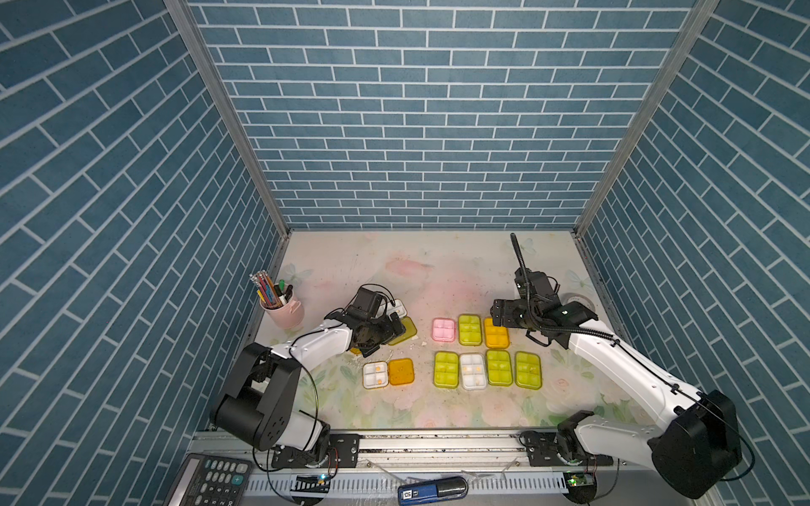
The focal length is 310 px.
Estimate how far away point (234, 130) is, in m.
0.919
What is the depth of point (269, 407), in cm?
43.3
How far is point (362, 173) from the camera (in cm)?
106.7
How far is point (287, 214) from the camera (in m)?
1.217
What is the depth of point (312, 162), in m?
1.036
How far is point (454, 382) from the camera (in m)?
0.853
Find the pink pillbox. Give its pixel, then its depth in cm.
(442, 330), 94.9 cm
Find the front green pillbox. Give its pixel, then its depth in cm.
(446, 363), 88.2 cm
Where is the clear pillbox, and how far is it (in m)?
(472, 366), 0.880 m
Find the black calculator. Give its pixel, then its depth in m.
(199, 472), 0.702 m
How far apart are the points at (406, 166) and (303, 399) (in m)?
0.771
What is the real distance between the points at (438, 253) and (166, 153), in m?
0.817
